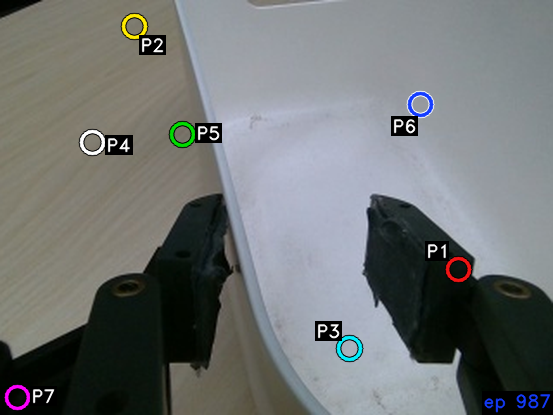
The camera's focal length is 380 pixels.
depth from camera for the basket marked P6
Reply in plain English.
27.8 cm.
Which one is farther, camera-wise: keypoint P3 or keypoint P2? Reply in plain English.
Keypoint P2 is further away.
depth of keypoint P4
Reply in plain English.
The depth is 29.1 cm.
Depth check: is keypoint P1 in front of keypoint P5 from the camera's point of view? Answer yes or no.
yes
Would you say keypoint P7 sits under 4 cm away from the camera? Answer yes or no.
no
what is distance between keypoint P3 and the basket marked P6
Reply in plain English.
Just about 18.4 cm.
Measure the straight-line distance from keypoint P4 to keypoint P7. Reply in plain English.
Best guess: 26.9 cm.
